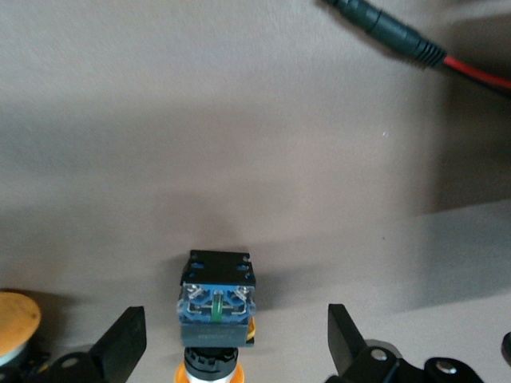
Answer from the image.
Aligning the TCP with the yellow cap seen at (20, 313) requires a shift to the left.
